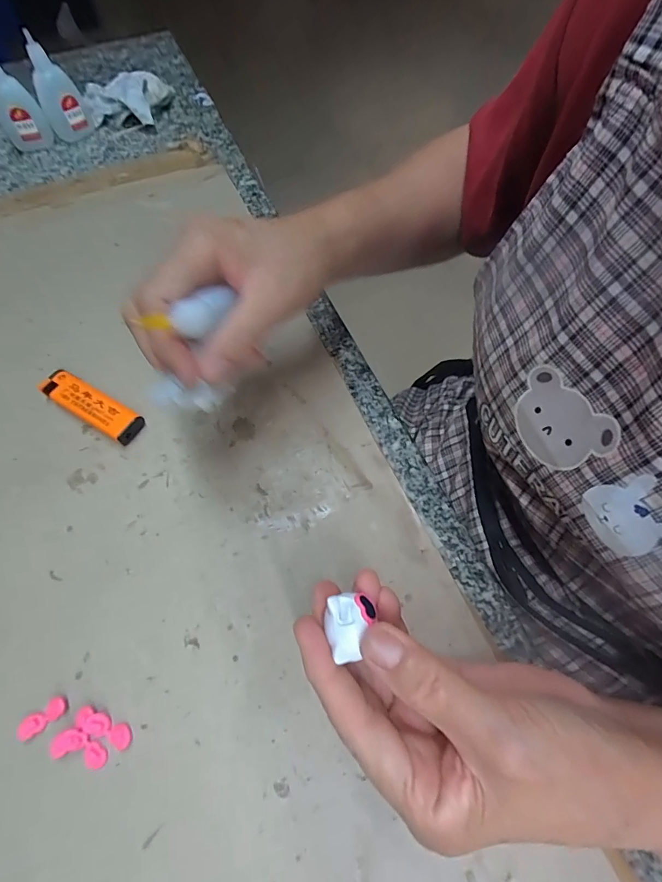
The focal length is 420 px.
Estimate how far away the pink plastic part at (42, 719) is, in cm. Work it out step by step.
Endpoints: (17, 737), (67, 701)
Physical span ≈ 3.1 cm
Apparent span = sqrt((67 - 17)^2 + (737 - 701)^2) = 62 px
Depth = focal length * physical span / apparent span = 420 * 3.1 / 62 = 21.0 cm
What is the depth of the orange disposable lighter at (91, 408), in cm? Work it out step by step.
Endpoints: (46, 378), (138, 434)
Physical span ≈ 7.6 cm
Apparent span = sqrt((138 - 46)^2 + (434 - 378)^2) = 108 px
Depth = focal length * physical span / apparent span = 420 * 7.6 / 108 = 29.6 cm
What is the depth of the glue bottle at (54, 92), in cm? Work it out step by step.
Endpoints: (22, 28), (81, 139)
Physical span ≈ 13.2 cm
Apparent span = sqrt((81 - 22)^2 + (139 - 28)^2) = 126 px
Depth = focal length * physical span / apparent span = 420 * 13.2 / 126 = 44.0 cm
